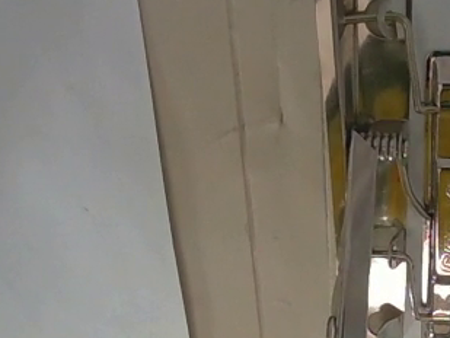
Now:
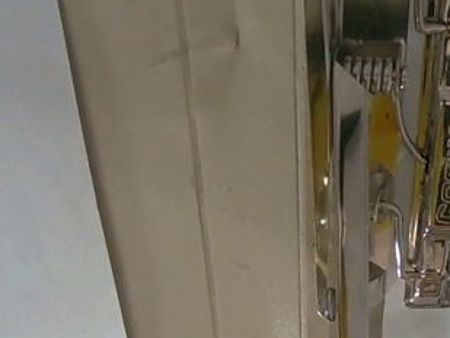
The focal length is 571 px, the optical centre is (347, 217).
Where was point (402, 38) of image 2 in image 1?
moved
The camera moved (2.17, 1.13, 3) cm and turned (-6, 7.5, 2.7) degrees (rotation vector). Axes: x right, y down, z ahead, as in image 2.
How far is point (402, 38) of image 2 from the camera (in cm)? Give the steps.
Same point in image 1: it moved, so can't triangulate
Estimated depth ≈ 9.0 cm
